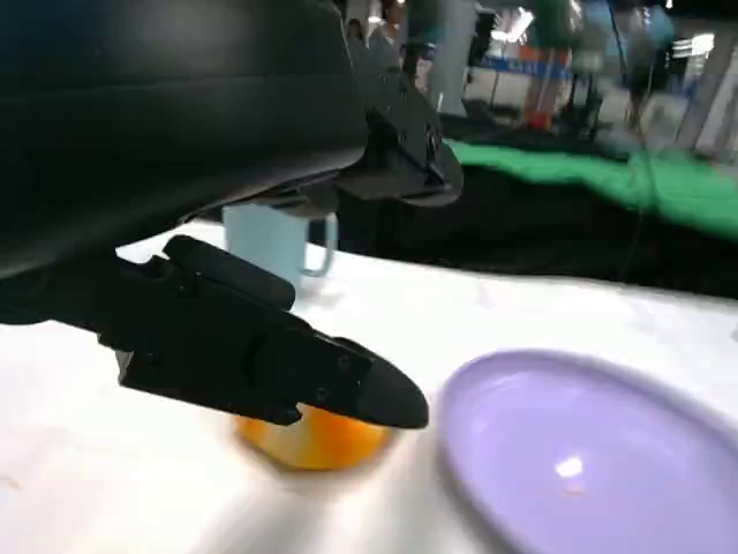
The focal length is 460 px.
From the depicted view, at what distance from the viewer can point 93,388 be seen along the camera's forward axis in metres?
0.29

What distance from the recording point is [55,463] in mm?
232

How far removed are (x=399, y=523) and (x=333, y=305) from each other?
0.783 feet

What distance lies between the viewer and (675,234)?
749mm

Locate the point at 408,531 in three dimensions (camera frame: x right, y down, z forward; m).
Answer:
(0.017, 0.126, 0.223)

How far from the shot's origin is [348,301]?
451mm

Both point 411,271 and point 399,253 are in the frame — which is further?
point 399,253

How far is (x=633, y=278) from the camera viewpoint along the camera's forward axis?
0.78 m

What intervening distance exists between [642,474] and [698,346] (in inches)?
10.24

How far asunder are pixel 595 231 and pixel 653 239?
0.10 metres

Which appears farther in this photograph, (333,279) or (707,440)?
(333,279)

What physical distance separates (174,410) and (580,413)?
0.868 feet

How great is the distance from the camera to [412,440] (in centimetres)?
28.3

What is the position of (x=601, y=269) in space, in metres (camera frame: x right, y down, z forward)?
(0.391, -0.016, 0.782)

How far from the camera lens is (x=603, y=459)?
276 mm

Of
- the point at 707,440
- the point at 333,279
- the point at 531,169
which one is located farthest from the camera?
the point at 531,169

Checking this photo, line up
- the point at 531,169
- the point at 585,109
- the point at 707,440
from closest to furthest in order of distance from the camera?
the point at 707,440
the point at 531,169
the point at 585,109

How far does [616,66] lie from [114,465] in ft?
4.08

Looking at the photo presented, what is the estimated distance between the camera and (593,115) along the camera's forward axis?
1.11 meters

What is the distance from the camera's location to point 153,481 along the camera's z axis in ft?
0.75

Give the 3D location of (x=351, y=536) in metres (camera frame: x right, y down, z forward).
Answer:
(-0.012, 0.124, 0.217)

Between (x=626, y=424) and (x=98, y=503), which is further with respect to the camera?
(x=626, y=424)

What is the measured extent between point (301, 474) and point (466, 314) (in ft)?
0.85
